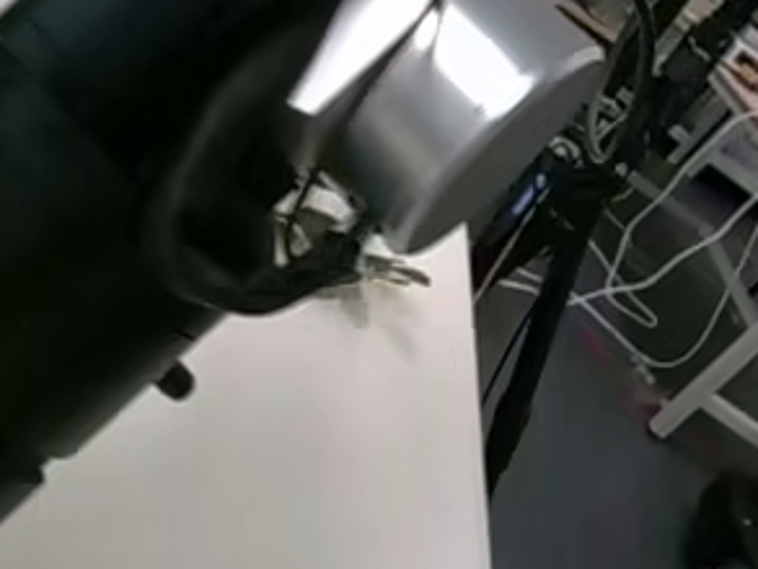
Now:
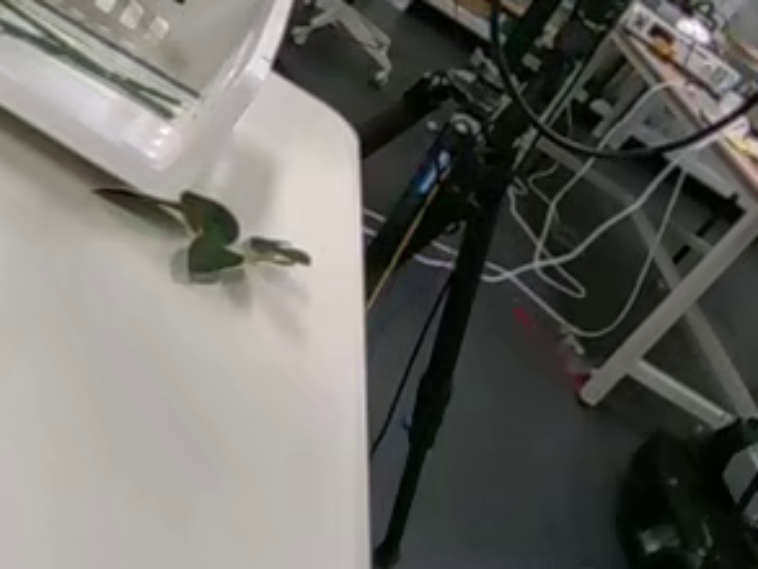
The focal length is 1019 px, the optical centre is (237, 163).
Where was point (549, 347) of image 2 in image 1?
[619, 376]
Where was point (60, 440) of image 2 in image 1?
[199, 450]
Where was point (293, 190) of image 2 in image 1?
hidden
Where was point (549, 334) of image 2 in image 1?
[619, 362]
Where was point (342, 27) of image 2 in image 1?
hidden
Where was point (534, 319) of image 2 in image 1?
[604, 346]
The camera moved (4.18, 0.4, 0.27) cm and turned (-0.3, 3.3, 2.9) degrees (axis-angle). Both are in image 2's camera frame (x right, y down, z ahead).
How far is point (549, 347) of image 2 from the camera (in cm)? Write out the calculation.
Match in image 1: (619, 376)
Lens distortion: small
Corrected for the turn = (619, 376) rotated by (0.3, -3.3, -2.9) degrees = (563, 349)
Shift in x = 563 − 549 = 14 px
Pixels from centre = 563 − 237 = 326 px
Depth = (focal length × move right − pixels from centre × move ahead) / shift = (1019 × 4.18 − 326 × 0.27) / 14 = (4259.42 − 88.02) / 14 = 4171.4 / 14 = 298.0 cm
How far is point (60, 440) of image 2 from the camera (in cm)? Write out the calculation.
Match in image 1: (199, 450)
Lens distortion: small
Corrected for the turn = (199, 450) rotated by (0.3, -3.3, -2.9) degrees = (155, 448)
Shift in x = 155 − 60 = 95 px
Pixels from centre = 155 − 237 = -82 px
Depth = (focal length × move right − pixels from centre × move ahead) / shift = (1019 × 4.18 − (-82) × 0.27) / 95 = (4259.42 − (-22.14)) / 95 = 4281.56 / 95 = 45.1 cm
